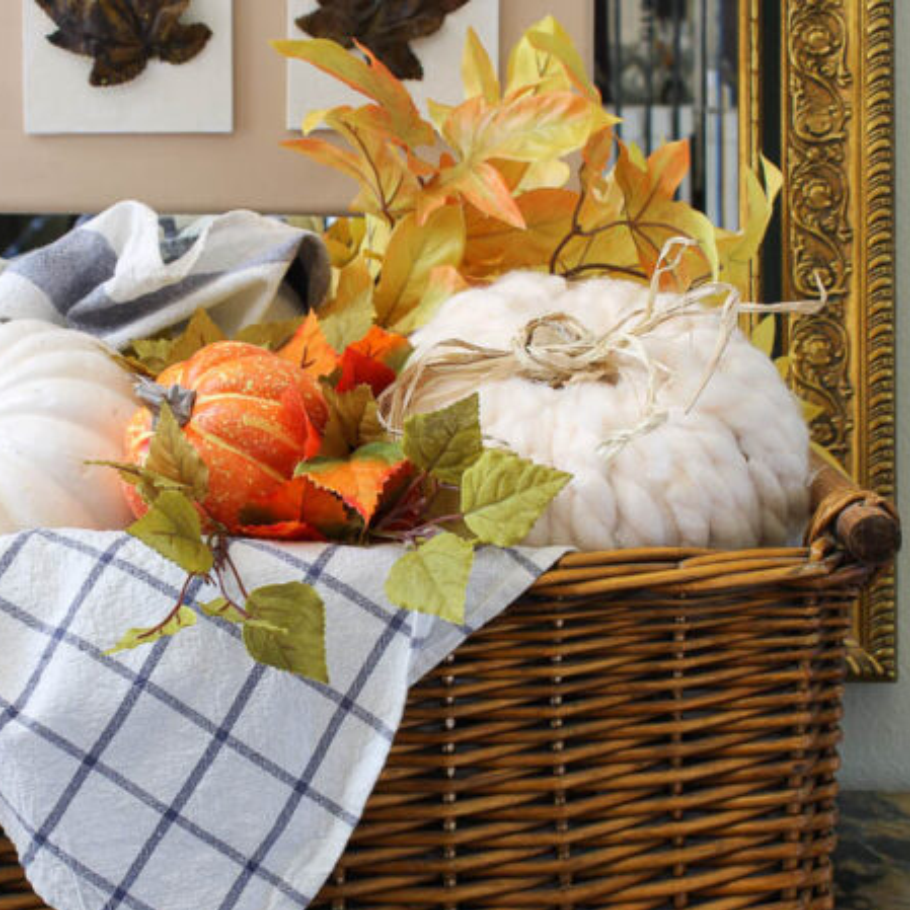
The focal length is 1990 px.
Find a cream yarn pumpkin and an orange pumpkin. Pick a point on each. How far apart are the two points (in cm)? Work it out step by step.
Cream yarn pumpkin: at (661, 463), depth ≈ 86.4 cm
Orange pumpkin: at (240, 424), depth ≈ 88.1 cm
Gap in the image plane ≈ 18.4 cm
Depth gap = 88.1 − 86.4 = 1.7 cm
Straight-line distance = √(gap in the image plane² + depth gap²) = √(18.4² + 1.7²) = 18.5 cm
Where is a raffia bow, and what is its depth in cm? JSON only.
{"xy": [582, 351], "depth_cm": 90.3}
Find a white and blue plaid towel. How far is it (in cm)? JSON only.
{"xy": [31, 692], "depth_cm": 82.0}
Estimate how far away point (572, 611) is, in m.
0.837
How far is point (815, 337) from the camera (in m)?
1.366
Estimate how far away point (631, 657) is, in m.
0.847
